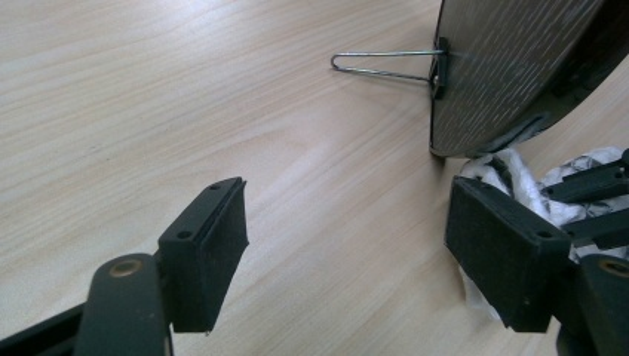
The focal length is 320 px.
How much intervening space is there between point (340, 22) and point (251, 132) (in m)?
0.120

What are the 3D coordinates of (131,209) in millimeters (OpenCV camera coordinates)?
(-92, 16, 160)

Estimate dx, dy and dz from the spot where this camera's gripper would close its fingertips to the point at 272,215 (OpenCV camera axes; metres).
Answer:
(-0.032, 0.012, 0.057)

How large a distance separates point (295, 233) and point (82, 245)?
101mm

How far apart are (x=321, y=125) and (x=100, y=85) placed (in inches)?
5.22

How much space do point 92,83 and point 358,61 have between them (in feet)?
0.555

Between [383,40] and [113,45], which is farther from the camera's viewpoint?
[383,40]

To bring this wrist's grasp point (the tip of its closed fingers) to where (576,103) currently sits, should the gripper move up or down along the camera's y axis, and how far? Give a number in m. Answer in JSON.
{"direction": "up", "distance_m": 0.030}

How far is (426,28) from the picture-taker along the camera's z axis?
0.847 feet

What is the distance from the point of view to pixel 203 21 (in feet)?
0.728

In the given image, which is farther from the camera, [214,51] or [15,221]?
[214,51]

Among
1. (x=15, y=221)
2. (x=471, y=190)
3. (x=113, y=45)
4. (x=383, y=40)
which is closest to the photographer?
(x=471, y=190)

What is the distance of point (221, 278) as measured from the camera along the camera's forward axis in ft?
0.270

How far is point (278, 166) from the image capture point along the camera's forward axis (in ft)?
0.603

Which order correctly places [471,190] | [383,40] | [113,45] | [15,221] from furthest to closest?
[383,40]
[113,45]
[15,221]
[471,190]

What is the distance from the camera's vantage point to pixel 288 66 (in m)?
0.217

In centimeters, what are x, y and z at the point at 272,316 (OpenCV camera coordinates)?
(-2.0, 6.5, 15.0)

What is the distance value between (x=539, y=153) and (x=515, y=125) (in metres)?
0.139

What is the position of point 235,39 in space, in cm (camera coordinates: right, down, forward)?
(-5.4, -9.5, 22.0)

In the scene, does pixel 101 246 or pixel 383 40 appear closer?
pixel 101 246

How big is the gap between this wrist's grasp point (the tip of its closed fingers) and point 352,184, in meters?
0.074

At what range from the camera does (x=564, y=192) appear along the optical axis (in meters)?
0.162

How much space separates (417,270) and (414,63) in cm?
15.2

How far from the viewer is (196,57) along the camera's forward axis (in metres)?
0.208

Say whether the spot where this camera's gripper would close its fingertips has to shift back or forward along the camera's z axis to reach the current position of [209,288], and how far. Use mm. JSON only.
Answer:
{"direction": "back", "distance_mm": 40}

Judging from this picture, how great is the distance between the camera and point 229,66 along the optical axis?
0.209m

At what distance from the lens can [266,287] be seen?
6.11 inches
